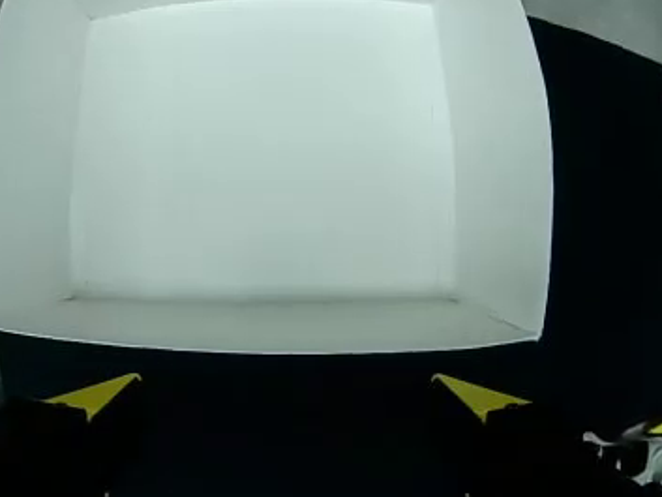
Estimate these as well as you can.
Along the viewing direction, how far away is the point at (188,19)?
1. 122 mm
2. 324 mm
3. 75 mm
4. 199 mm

2. 324 mm

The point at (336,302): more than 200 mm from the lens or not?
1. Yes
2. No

1. Yes

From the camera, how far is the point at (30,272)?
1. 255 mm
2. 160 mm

1. 255 mm

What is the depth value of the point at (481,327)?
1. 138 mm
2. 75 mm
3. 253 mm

3. 253 mm

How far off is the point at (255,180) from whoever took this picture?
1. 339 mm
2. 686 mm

1. 339 mm

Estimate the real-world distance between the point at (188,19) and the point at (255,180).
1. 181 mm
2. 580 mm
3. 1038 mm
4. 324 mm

1. 181 mm

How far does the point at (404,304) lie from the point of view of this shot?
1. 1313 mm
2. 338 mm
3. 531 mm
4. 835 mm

2. 338 mm

